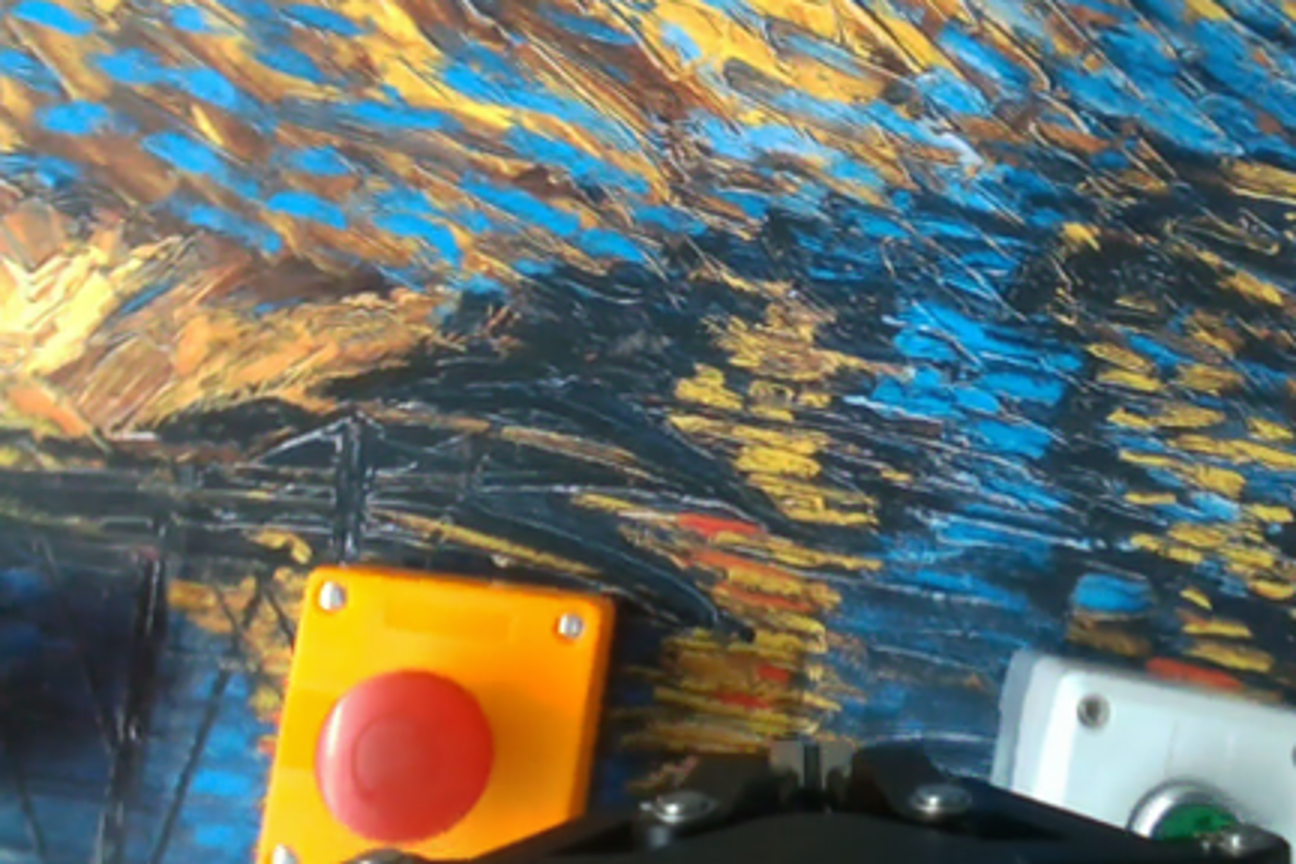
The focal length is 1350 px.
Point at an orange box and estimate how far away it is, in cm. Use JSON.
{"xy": [451, 670], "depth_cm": 32.8}
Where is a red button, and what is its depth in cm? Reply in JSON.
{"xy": [403, 754], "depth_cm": 30.5}
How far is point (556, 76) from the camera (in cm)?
41.0
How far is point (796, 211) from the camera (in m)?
0.409
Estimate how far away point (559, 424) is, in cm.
39.9
